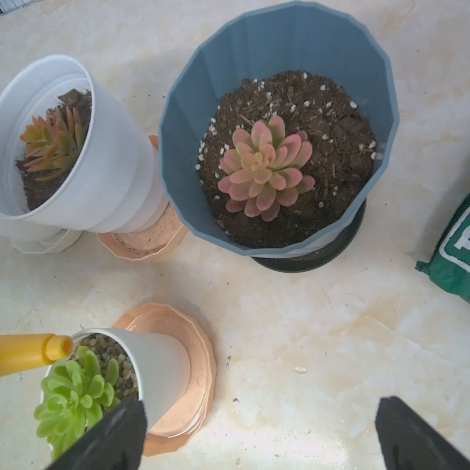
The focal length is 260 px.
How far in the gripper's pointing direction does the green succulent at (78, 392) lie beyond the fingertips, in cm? Roughly 5.2 cm.
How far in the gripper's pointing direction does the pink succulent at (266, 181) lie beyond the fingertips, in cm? Roughly 10.6 cm.
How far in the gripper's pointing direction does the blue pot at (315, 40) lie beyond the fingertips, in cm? Roughly 12.9 cm.
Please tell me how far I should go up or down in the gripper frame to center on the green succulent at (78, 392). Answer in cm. 6.7 cm down.
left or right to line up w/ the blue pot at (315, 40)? Right.
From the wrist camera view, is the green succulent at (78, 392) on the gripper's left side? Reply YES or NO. YES.
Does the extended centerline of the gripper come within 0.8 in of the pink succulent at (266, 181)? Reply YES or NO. NO.
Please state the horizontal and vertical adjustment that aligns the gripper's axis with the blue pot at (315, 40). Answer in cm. 3.1 cm right and 12.3 cm up.
